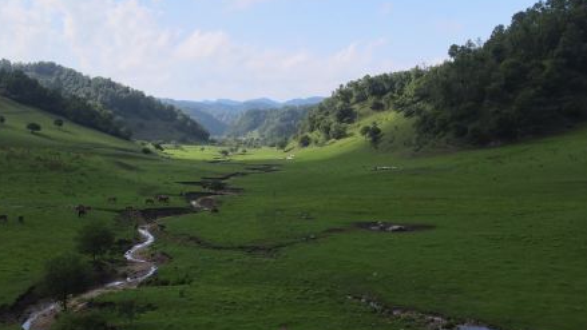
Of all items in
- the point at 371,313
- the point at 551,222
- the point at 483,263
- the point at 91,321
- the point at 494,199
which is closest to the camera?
the point at 91,321

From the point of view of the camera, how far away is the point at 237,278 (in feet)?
153

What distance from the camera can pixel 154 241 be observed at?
6182 cm

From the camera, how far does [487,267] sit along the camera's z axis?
4697 cm

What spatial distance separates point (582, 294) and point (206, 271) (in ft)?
93.0

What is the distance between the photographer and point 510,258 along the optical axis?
161 ft

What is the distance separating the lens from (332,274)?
4719 cm

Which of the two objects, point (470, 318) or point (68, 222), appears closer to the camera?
point (470, 318)

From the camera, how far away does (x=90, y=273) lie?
46.7 metres

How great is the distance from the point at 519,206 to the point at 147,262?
43.3 m

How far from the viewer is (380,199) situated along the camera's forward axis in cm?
8010

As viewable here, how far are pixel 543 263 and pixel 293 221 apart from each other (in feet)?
94.9

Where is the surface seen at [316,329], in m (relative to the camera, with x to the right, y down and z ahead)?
(1.33, 10.26, 35.27)

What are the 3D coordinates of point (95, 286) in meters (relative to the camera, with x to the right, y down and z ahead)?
(-16.83, 10.38, 45.88)

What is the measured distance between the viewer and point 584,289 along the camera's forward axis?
4144 centimetres

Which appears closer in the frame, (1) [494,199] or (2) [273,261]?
(2) [273,261]

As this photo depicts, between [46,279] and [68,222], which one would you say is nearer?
[46,279]

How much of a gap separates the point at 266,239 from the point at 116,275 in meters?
16.9

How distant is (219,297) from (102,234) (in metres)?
14.4

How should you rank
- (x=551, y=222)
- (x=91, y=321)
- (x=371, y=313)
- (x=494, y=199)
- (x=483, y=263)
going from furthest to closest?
1. (x=494, y=199)
2. (x=551, y=222)
3. (x=483, y=263)
4. (x=371, y=313)
5. (x=91, y=321)

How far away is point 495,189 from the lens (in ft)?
268

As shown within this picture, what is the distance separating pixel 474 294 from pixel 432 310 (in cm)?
409

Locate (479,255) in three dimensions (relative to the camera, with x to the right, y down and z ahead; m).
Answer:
(15.80, 7.81, 50.18)
